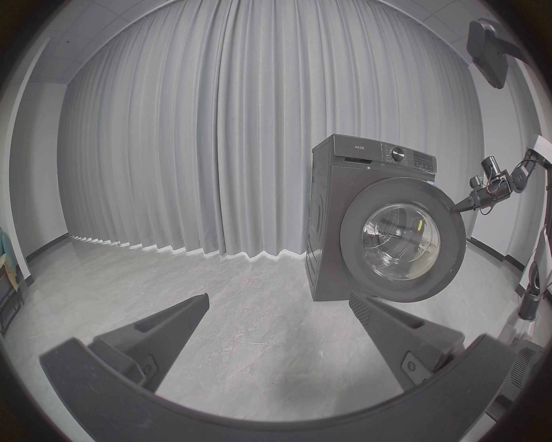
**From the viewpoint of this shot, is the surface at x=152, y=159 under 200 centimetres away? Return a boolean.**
true

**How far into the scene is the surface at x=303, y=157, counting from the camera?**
approx. 98.3 centimetres

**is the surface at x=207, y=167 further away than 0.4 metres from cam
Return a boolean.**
true

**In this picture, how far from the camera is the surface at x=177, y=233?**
approx. 122.0 centimetres

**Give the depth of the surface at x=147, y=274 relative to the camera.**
approx. 91.1 centimetres

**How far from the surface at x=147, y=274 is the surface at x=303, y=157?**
approx. 148.1 centimetres

